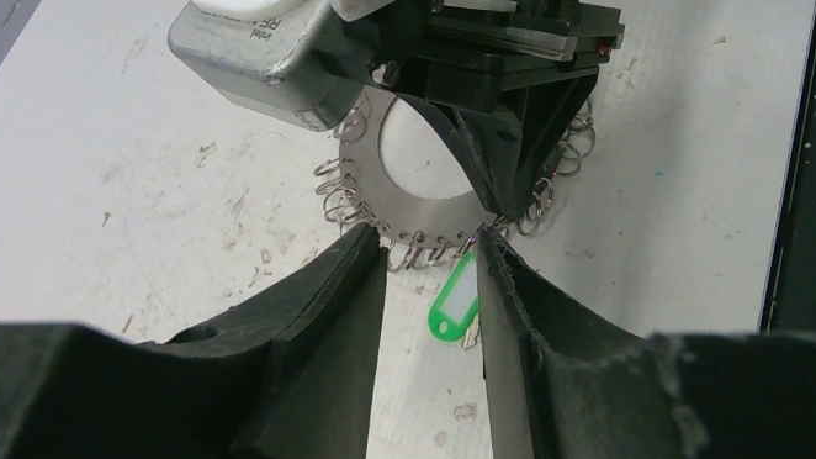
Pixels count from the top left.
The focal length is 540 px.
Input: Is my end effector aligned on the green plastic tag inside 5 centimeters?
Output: No
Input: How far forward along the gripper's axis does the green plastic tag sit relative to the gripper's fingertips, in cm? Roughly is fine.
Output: For the fingertips to be even with the green plastic tag, the arm must advance 4 centimeters.
